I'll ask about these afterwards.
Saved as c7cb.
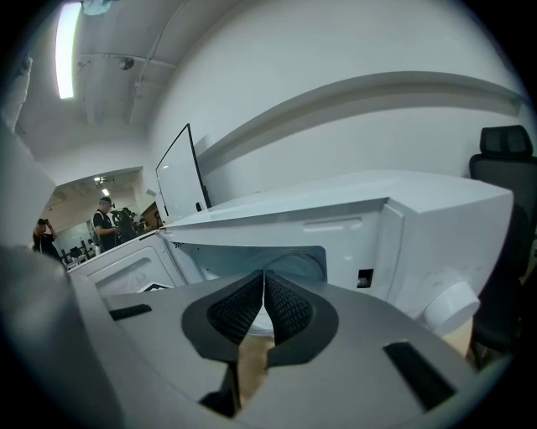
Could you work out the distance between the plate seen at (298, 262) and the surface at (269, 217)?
Measured point to point, the plate seen at (298, 262) and the surface at (269, 217) are 0.295 metres apart.
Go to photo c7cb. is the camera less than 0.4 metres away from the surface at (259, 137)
no
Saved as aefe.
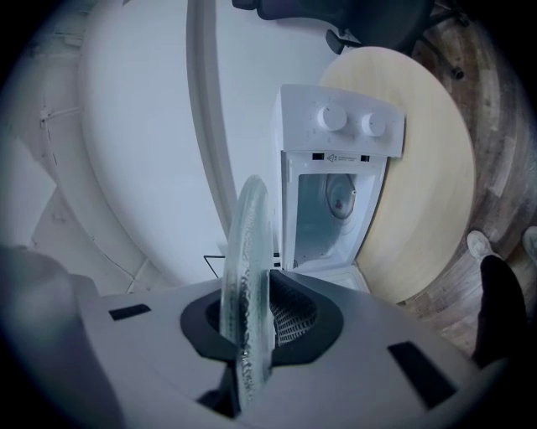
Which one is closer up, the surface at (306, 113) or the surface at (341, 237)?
Depth-wise, of the surface at (306, 113) and the surface at (341, 237), the nearer is the surface at (306, 113).
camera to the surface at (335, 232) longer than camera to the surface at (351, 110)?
yes
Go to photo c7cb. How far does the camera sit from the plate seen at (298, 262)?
From the lens, the plate seen at (298, 262) is about 0.349 metres away.
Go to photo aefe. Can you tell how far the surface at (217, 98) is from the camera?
The estimated depth of the surface at (217, 98) from the camera is 0.642 metres.
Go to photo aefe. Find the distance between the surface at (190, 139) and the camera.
As far as I can tell, the surface at (190, 139) is 0.684 metres from the camera.
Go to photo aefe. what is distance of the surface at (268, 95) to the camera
The depth of the surface at (268, 95) is 0.649 metres.
